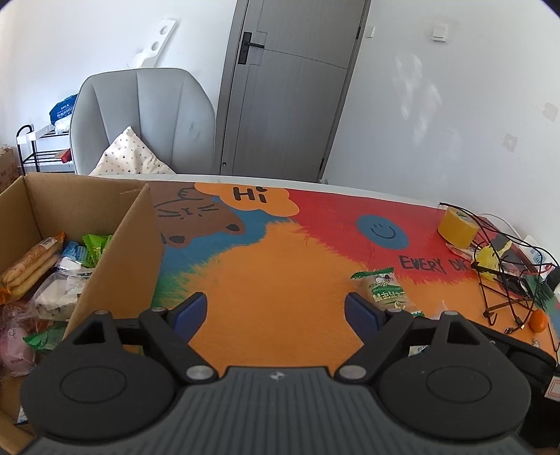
pixel (144, 125) distance from the grey chair at (147, 119)	2 centimetres
the cardboard box at (116, 245) depth value	13 centimetres
distance from camera to the green packet at (385, 289)	25 centimetres
farther from lens, the grey chair at (147, 119) or the grey door at (287, 88)	the grey door
pixel (410, 286)-to-pixel (377, 193) depth gap	21 centimetres
pixel (366, 145) vs pixel (144, 125) farther	pixel (366, 145)
nearer of pixel (453, 167) and pixel (297, 207)	pixel (297, 207)
